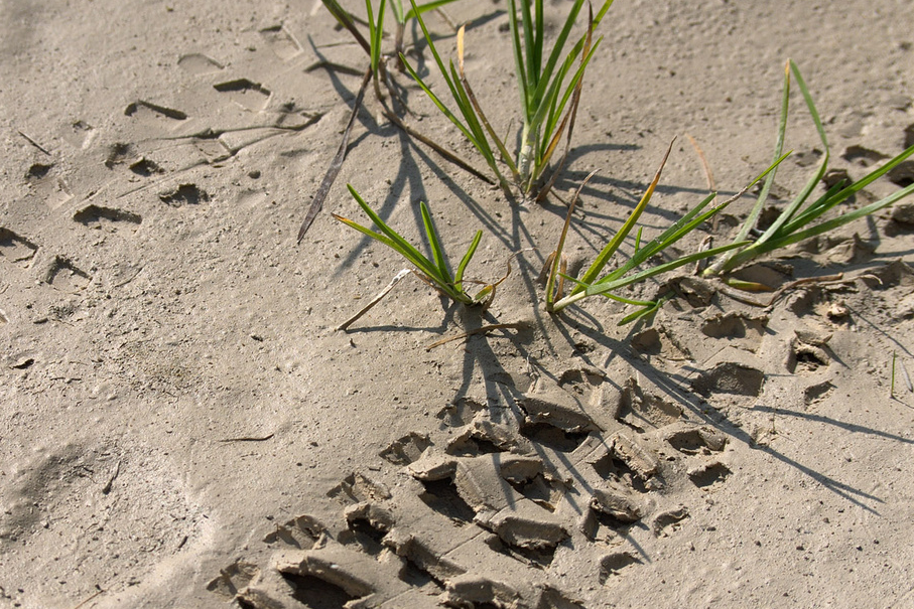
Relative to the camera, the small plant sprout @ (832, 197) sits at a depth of 31.7 cm.
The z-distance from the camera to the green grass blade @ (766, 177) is 34.2 cm.
